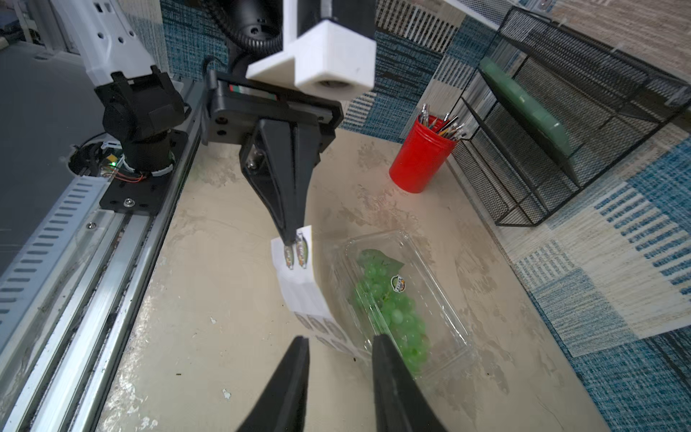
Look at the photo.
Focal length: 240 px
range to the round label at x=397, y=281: 13.2 inches
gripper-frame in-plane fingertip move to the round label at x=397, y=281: Right 2.9 inches, down 5.5 inches
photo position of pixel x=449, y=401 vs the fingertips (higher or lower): Lower
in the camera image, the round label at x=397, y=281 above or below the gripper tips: Above
